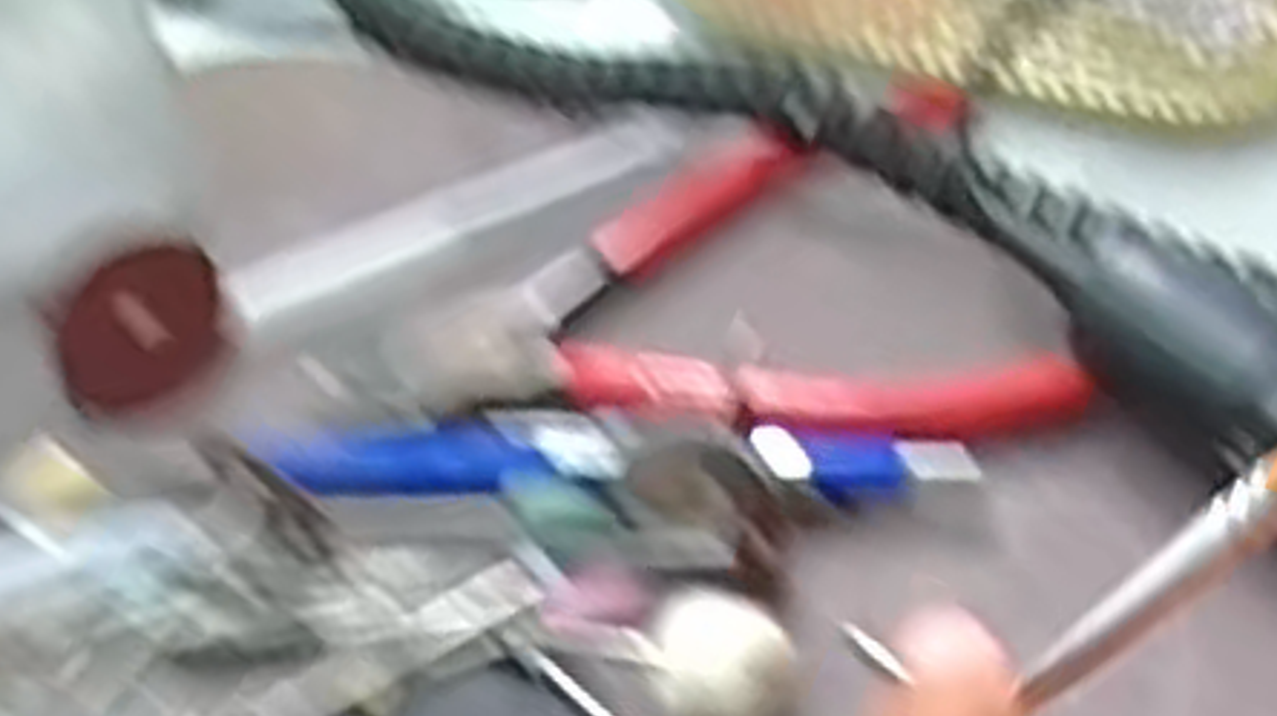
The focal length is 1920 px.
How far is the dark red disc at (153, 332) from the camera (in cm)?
32.5
